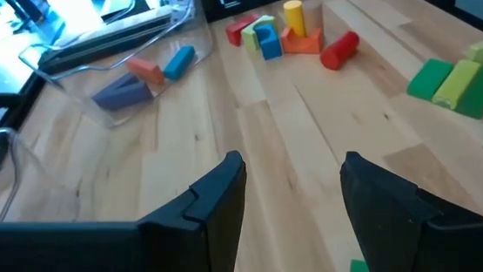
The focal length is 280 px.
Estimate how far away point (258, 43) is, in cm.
47.8
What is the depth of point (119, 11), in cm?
187.3
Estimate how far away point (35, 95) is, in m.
0.53
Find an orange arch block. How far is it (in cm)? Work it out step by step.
Location: (297, 44)
Edge pixels: (280, 40), (322, 41)
Span in pixels = sqrt((322 - 280)^2 + (41 - 40)^2) = 42 px
Actual span: about 6.5 cm
Distance = focal length * actual span / span in pixels = 280 * 6.5 / 42 = 43.3 cm
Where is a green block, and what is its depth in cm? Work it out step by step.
Location: (425, 84)
Edge pixels: (418, 71), (439, 85)
Span in pixels = sqrt((439 - 418)^2 + (85 - 71)^2) = 25 px
Actual span: about 3.0 cm
Distance = focal length * actual span / span in pixels = 280 * 3.0 / 25 = 33.6 cm
